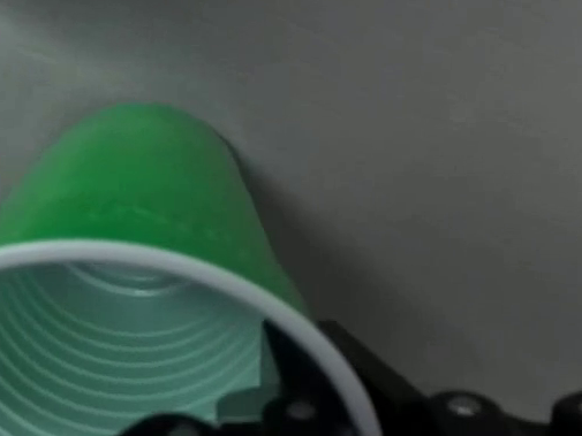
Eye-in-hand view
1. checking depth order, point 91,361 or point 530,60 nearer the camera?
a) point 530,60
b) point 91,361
b
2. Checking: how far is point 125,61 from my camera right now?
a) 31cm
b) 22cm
b
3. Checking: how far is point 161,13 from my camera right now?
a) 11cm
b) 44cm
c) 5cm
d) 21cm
d
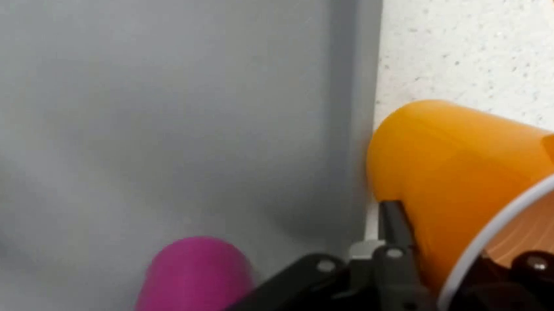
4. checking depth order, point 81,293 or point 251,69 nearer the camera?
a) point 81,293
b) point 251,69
b
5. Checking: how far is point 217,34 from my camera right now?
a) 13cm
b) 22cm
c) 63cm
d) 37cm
b
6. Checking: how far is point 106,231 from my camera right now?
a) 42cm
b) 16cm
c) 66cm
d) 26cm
d
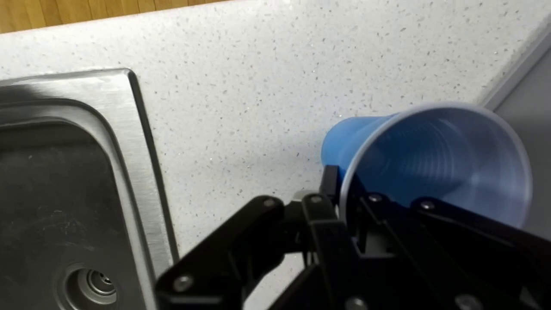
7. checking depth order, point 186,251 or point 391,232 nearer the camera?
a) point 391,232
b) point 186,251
a
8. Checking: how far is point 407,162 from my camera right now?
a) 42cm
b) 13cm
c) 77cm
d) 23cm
d
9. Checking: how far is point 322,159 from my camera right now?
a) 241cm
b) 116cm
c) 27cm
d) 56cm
c
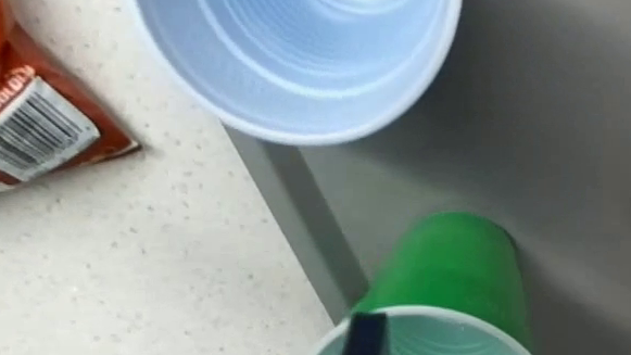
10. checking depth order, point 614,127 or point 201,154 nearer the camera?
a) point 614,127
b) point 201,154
a
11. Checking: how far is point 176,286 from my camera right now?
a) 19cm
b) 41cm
b
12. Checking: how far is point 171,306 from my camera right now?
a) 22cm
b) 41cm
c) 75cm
b
